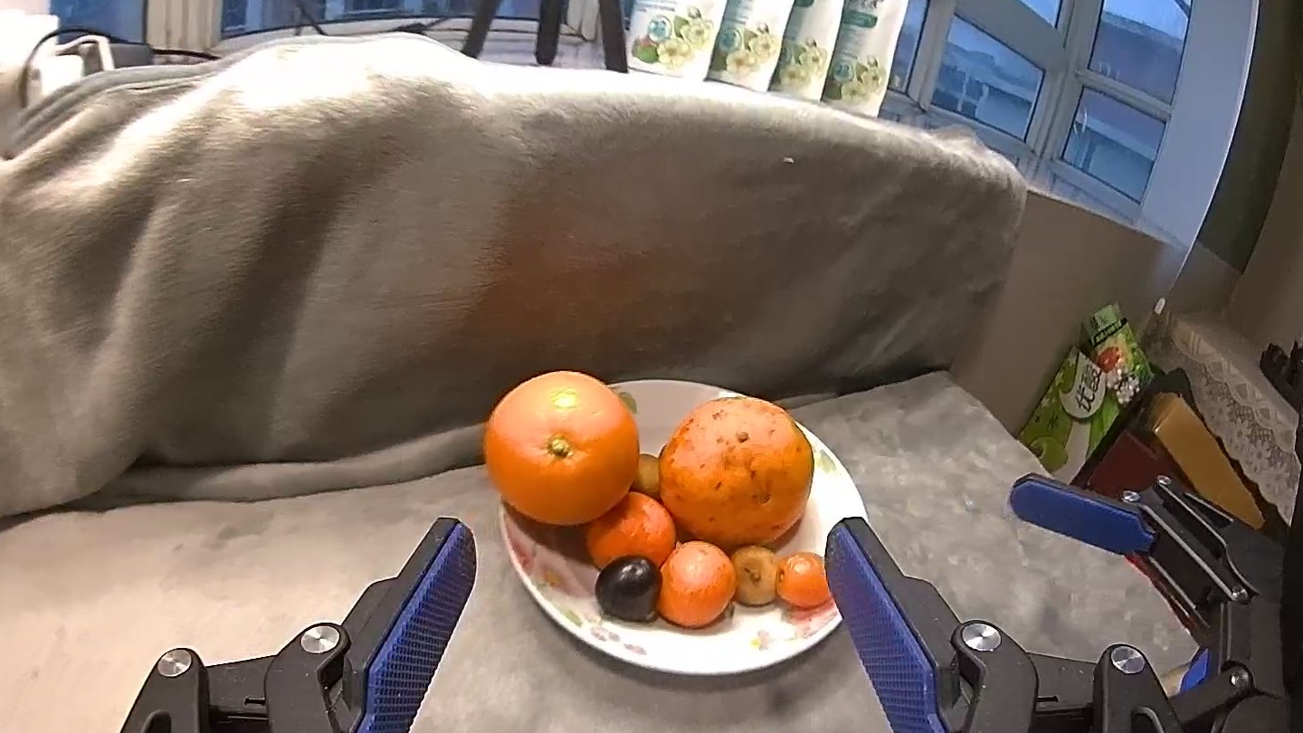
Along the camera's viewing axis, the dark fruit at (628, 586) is 21 centimetres out.
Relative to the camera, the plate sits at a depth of 23 centimetres.
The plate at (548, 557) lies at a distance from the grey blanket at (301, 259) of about 17 centimetres.
